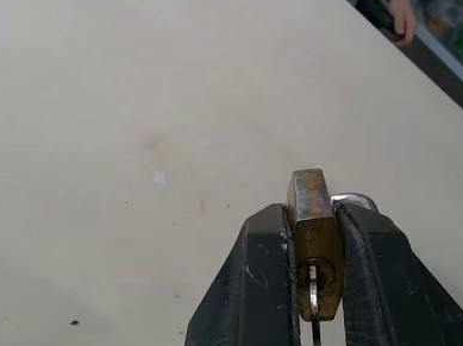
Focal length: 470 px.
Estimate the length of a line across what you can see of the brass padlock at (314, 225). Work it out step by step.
Real size ~ 3.4 cm
Edges: (309, 169), (325, 320)
Size in pixels = sqrt((325 - 309)**2 + (320 - 169)**2) = 152 px
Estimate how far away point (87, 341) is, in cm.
11.7
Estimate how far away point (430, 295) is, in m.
0.070
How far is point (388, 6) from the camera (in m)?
1.011
